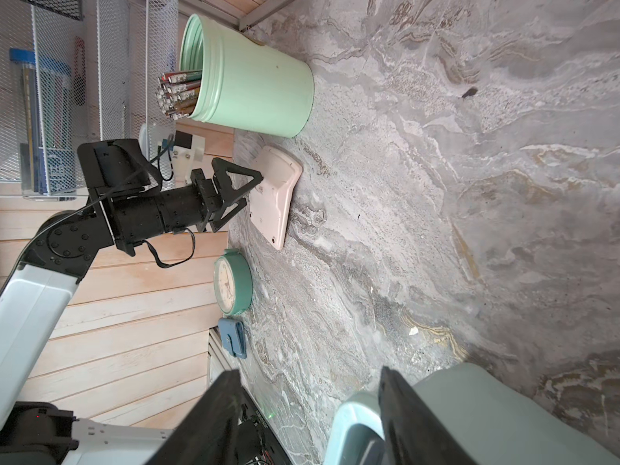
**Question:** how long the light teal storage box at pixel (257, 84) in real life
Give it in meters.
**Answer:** 0.181

